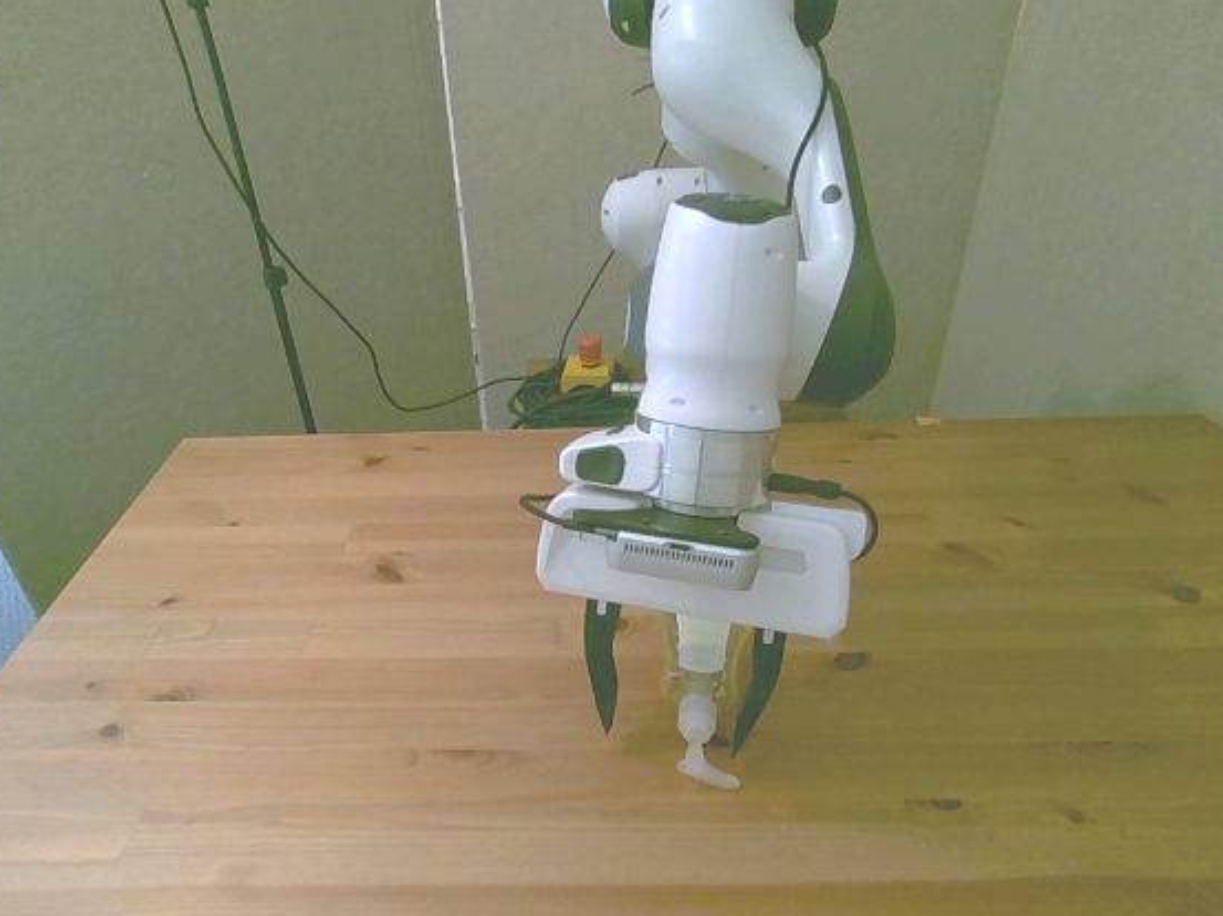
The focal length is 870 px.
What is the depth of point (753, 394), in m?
0.495
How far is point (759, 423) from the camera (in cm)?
50.0
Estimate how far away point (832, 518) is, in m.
0.520
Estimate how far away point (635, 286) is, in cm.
55.8
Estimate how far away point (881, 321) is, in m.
0.560
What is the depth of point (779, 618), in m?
0.535
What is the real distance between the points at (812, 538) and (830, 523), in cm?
1.4
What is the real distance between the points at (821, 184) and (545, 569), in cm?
33.1
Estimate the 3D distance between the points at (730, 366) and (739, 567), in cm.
12.8
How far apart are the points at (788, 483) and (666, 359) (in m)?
0.108
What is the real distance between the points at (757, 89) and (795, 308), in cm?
21.9
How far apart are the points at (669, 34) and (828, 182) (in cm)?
16.2
